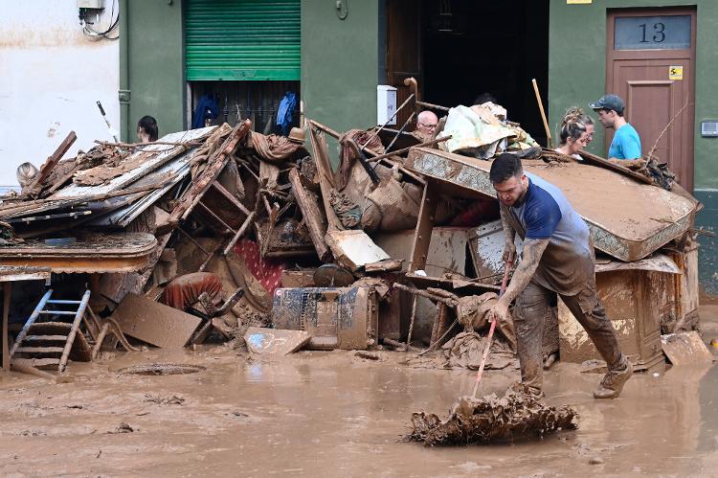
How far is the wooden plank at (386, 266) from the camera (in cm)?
1039.1
